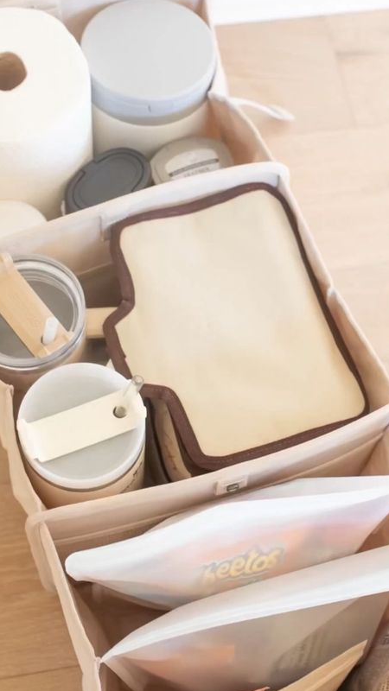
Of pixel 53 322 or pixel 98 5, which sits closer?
pixel 53 322

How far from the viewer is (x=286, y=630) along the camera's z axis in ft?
2.52

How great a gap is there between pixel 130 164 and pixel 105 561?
40 centimetres

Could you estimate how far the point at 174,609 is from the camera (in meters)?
0.78

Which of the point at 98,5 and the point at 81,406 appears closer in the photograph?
the point at 81,406

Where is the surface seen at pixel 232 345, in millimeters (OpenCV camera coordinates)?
(31, 0, 799)

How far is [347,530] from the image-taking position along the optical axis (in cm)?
77

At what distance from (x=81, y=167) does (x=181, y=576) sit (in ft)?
1.29

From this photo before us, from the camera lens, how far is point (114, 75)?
92cm

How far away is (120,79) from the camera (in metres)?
0.92

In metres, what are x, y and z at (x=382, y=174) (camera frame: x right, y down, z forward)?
(0.23, -0.21, 1.21)

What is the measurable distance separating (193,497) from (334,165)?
600mm

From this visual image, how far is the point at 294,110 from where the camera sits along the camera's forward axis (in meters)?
1.24

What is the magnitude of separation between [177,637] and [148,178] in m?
0.42

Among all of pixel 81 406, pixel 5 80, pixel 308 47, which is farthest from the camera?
pixel 308 47

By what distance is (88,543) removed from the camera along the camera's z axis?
77 centimetres

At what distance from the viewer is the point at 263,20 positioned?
1298mm

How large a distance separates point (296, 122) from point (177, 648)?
716 millimetres

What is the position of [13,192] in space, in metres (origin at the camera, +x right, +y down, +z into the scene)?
(-0.16, -0.14, 0.90)

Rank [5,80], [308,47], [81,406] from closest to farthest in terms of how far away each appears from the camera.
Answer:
[81,406] < [5,80] < [308,47]

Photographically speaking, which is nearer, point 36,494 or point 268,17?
point 36,494

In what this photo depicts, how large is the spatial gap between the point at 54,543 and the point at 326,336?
271 mm

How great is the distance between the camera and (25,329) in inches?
31.2
